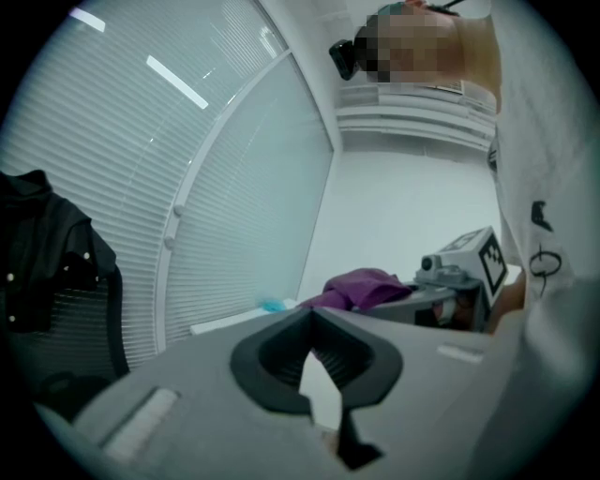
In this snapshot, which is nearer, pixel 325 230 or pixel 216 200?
pixel 216 200

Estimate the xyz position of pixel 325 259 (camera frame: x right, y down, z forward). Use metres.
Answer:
(0.197, 0.209, 1.325)

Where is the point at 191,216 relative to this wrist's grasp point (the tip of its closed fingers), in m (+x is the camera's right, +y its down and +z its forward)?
(-0.424, -0.131, 0.325)

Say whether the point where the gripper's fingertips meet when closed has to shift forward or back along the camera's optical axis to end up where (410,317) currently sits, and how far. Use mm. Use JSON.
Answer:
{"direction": "back", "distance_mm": 21}

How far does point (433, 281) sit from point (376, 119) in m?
1.918

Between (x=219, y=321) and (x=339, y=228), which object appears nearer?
(x=219, y=321)

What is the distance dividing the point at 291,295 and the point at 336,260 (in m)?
0.524

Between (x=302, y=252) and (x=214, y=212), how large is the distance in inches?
33.41

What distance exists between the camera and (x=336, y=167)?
1.552m

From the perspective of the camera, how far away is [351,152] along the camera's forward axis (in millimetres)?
1636

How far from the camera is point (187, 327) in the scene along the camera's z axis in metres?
0.434

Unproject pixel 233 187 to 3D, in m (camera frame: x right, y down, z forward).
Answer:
(-0.316, -0.224, 0.571)

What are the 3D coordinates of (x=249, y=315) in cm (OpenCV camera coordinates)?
(-30.8, 43.8, 70.2)

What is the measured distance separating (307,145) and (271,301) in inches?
46.41

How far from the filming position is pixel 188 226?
432 mm

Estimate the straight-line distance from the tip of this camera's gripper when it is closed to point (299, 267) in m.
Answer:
1.165

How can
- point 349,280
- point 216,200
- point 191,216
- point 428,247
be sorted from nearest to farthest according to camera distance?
point 349,280
point 191,216
point 216,200
point 428,247

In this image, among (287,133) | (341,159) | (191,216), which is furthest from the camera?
(341,159)

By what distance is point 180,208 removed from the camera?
1.242ft

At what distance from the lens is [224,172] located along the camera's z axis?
20.26 inches

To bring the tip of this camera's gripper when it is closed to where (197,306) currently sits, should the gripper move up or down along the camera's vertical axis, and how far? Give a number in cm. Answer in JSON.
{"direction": "down", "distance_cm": 24.2}

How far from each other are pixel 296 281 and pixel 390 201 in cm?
121.5

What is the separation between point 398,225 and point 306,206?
889 millimetres

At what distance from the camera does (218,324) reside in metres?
0.523

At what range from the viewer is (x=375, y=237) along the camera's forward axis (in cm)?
123.3

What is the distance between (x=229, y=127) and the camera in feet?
1.528

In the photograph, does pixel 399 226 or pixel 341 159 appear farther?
pixel 341 159
